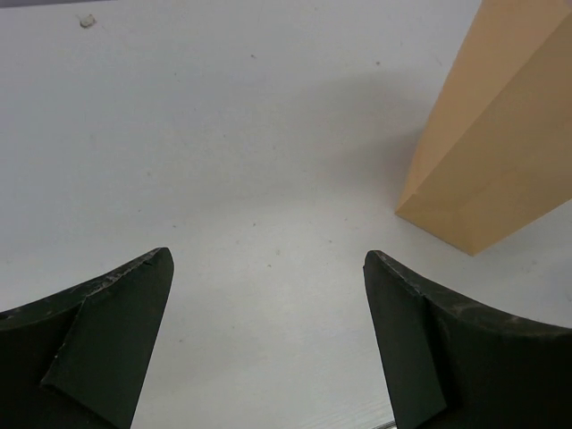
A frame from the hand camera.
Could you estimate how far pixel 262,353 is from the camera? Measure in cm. It's 36.7 cm away.
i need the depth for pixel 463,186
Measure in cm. Depth: 36.2 cm.
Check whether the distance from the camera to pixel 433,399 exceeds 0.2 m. No
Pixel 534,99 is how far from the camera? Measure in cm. Around 26.5 cm.
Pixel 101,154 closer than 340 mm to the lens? No
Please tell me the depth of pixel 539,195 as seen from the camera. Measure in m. 0.323 m, roughly.
